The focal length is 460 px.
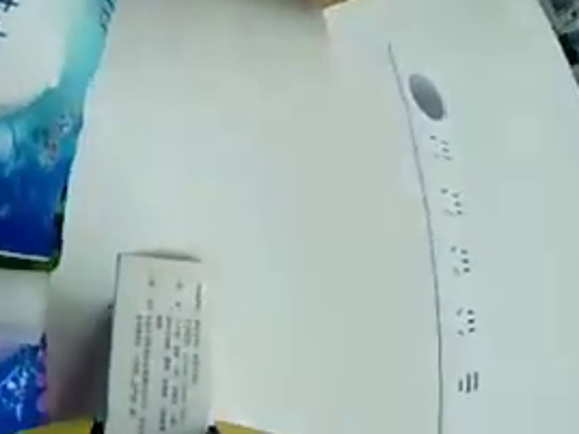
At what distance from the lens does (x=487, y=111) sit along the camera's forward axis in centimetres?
41.4

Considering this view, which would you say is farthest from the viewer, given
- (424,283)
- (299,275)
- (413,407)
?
(424,283)

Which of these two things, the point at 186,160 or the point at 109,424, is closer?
the point at 109,424

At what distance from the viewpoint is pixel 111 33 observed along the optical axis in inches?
8.06

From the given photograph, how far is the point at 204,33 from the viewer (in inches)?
9.40

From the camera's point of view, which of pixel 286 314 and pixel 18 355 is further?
pixel 286 314

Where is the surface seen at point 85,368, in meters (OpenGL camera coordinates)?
(-0.076, -0.060, -0.156)

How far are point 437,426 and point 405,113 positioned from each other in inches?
8.38

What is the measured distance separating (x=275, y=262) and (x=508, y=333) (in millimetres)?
233

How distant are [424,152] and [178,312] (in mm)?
248

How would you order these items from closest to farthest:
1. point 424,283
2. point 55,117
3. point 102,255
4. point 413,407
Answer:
point 55,117
point 102,255
point 413,407
point 424,283

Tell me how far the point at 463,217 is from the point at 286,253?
0.17m

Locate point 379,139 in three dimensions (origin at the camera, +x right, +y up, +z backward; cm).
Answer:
(6.1, 5.0, -29.5)

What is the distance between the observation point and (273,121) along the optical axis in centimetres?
24.6

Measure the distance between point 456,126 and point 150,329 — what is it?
32.4cm

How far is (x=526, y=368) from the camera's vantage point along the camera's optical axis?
1.128 ft

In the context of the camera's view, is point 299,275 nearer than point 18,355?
No

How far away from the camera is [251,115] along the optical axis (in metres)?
0.24

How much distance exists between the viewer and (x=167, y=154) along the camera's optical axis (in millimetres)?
203

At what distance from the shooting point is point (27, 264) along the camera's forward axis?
14.7cm

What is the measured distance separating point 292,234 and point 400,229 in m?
0.09

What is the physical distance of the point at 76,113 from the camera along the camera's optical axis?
0.471ft

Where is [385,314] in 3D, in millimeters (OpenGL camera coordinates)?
(57, -54, -255)
